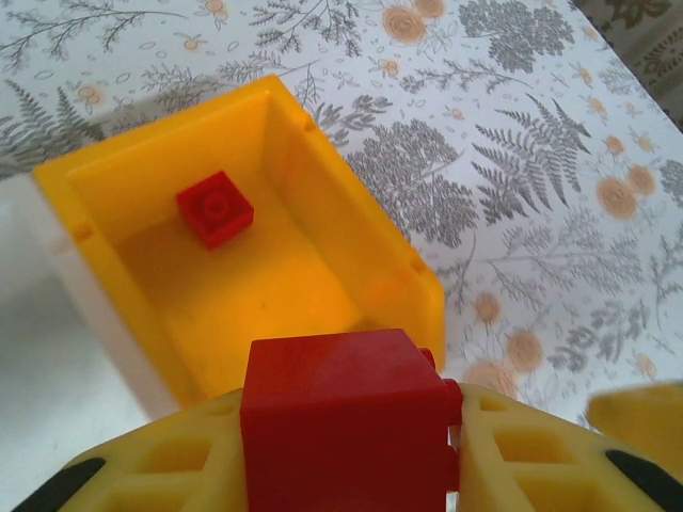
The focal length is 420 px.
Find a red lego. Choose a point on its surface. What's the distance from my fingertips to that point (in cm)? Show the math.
Where the fingertips would meet: pixel (353, 408), depth ≈ 9.4 cm
Red lego: pixel (347, 415), depth ≈ 6.8 cm
Ahead = object depth - fingertip depth = 6.8 - 9.4 = -2.6 cm
Right of the fingertips ≈ -0.1 cm
Down from the fingertips ≈ -0.8 cm
Distance = √(ahead² + right² + down²) = √((-2.6)² + (-0.1)² + (-0.8)²) = 2.7 cm
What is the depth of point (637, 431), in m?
0.179
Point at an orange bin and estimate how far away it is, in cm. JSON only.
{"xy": [321, 264], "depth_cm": 26.6}
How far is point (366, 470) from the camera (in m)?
0.070
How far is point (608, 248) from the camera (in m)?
0.338
